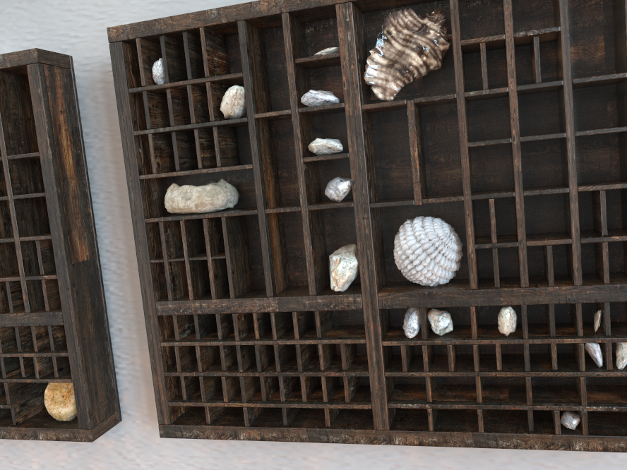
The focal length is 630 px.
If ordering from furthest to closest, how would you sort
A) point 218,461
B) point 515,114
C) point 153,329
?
point 218,461, point 153,329, point 515,114

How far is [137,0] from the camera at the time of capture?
679 mm

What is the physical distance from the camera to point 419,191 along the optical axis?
54 centimetres

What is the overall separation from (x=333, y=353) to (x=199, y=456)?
0.21m

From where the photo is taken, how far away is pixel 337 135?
23.9 inches

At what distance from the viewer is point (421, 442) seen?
57 centimetres

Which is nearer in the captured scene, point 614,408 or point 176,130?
point 614,408

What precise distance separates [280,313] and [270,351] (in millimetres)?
47

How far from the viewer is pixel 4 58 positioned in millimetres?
639

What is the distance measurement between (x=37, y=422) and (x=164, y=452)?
15 centimetres

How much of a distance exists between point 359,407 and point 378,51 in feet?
1.06

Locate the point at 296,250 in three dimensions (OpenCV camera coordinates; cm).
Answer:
(-2, 2, 63)

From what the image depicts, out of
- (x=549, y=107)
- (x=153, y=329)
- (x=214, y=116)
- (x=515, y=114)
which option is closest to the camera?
(x=515, y=114)

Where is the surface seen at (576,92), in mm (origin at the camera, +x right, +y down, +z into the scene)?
(228, -124, 542)

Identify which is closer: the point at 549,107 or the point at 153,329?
the point at 549,107

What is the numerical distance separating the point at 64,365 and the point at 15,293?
0.09 m

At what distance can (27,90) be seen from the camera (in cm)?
69

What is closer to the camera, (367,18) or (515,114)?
(515,114)

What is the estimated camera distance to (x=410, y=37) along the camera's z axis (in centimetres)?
54

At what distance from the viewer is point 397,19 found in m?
0.54

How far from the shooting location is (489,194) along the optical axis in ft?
1.72

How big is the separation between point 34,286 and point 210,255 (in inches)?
8.7

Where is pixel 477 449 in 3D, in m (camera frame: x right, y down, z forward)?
(0.16, 0.21, 0.61)
